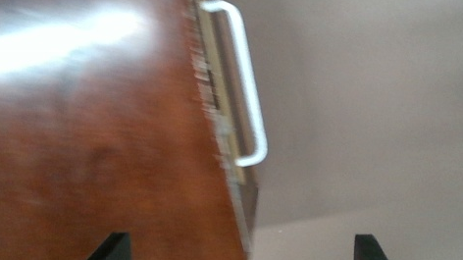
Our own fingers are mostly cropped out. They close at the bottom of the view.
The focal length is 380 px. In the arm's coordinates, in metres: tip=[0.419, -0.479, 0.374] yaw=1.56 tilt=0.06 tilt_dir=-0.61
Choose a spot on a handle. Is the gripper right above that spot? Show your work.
Handle: pixel (214, 4)
Spot straight below the gripper: (263, 141)
Error right in the picture ≈ -0.044 m
Error up in the picture ≈ 0.138 m
Picture right, in the arm's axes = (cos(yaw), sin(yaw)) = (cos(1.56), sin(1.56)) = (0.011, 1.000)
Picture up, in the arm's axes = (-sin(yaw), cos(yaw)) = (-1.000, 0.011)
Move = error right × picture right + error up × picture up = -0.044 × (0.011, 1.000) + 0.138 × (-1.000, 0.011) = (-0.138, -0.042) m
Target = tip + move = (0.419, -0.479) + (-0.138, -0.042) = (0.281, -0.521) m
Length of the move = √((-0.138)² + (-0.042)²) = 0.144 m
Lined up (within 0.02 m)? 0.144 ≥ 0.02, so no
